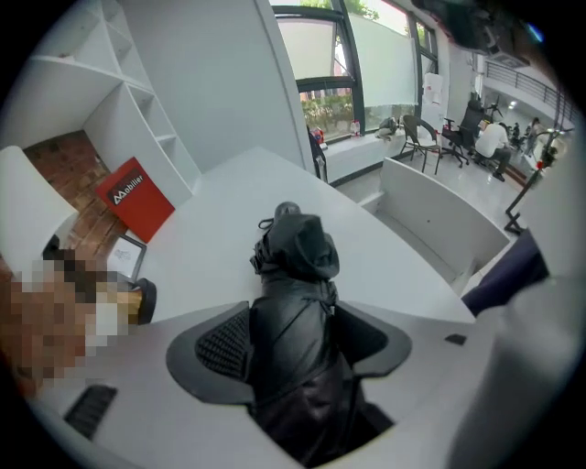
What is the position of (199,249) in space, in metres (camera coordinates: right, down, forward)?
(-0.200, 0.033, 0.264)

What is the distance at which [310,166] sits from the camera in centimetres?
126.1

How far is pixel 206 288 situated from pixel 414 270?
30.2cm

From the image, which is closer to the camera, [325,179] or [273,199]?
[273,199]

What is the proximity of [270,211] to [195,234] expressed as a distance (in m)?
0.202

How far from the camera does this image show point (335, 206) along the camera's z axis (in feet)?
0.803

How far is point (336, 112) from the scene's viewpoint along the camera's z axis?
1.295 m

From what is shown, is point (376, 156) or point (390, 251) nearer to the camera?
point (390, 251)

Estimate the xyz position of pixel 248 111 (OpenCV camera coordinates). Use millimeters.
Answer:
(-305, -862, 755)

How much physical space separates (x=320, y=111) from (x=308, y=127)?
396mm

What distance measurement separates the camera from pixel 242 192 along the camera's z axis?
1.246 ft

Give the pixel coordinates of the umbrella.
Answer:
(298, 294)

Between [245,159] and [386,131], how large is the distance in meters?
1.943

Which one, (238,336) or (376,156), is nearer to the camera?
(238,336)

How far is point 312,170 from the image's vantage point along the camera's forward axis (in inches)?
51.23

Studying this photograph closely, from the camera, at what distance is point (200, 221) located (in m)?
0.340

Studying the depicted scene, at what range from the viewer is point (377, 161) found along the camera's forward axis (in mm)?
1550

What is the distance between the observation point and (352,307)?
90mm
